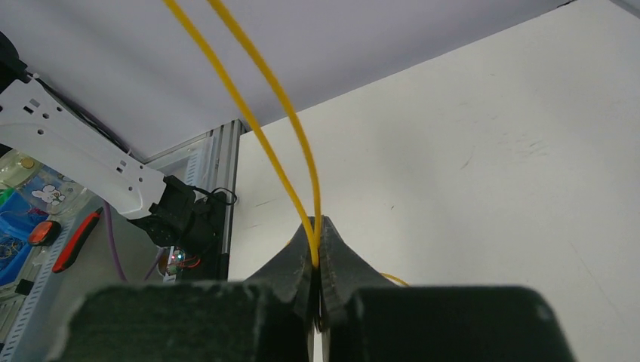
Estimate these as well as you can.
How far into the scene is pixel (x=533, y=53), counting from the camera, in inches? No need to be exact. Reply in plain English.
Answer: The depth is 21 in.
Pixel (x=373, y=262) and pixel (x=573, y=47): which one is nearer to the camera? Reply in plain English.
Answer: Pixel (x=373, y=262) is in front.
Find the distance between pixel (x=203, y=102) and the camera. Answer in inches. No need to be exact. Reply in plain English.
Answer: Depth: 29 in.
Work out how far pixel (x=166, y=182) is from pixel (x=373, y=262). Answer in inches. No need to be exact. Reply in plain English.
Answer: My estimate is 13 in.
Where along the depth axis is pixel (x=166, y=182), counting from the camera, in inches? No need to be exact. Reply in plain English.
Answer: Approximately 19 in.
